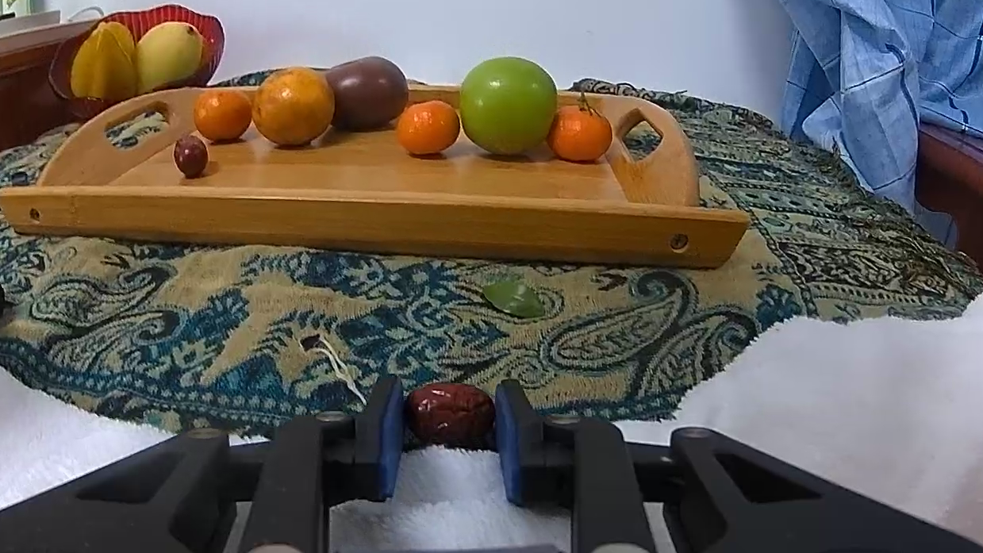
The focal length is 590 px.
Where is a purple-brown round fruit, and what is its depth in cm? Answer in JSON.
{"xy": [446, 413], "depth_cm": 12.4}
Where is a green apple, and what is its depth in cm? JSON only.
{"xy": [507, 94], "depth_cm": 32.4}
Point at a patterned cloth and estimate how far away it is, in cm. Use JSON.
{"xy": [168, 335], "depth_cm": 20.5}
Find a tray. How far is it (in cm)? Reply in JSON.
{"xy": [287, 198], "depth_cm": 24.2}
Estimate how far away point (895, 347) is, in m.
0.15
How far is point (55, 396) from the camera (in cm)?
17.3
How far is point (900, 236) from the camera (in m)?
0.29
